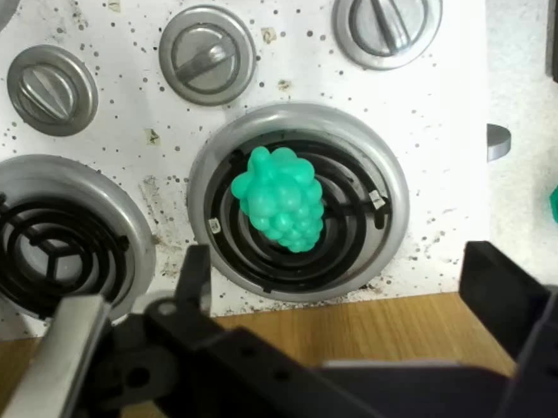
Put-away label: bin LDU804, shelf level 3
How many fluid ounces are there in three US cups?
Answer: There are 24 US fluid ounces in three US cups.
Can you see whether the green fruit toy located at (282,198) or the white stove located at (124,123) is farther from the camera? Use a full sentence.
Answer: Comparing the white stove located at (124,123) and the green fruit toy located at (282,198), the more distant object is the white stove.
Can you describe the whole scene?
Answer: A black gripper is over a white, speckled stovetop with metallic knobs and black coil burners. A bumpy green object resembling a bunch of grapes rests on one burner. A wooden surface runs along the front of the stove.
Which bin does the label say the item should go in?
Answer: Bin LDU804
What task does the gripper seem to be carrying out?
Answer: It seems to be picking up or placing the green, grape-like object on the burner.
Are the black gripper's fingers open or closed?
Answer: The gripper's fingers are open.
